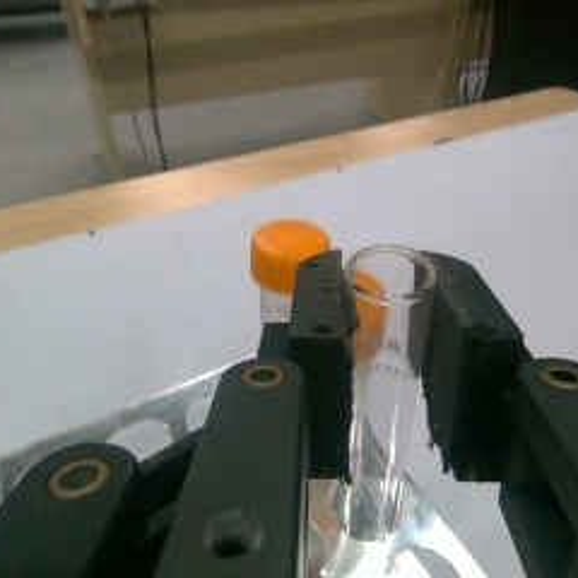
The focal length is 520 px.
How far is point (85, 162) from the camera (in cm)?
196.2
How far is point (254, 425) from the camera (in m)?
0.064
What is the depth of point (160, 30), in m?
1.370
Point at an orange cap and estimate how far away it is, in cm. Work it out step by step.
Location: (287, 242)
Opposite edges: (256, 281), (309, 221)
Apparent size = √((309 − 256)² + (281 − 221)²) = 80 px
True size ≈ 2.2 cm
Distance from the camera = focal length × true size / apparent size = 520 × 2.2 / 80 = 14.3 cm
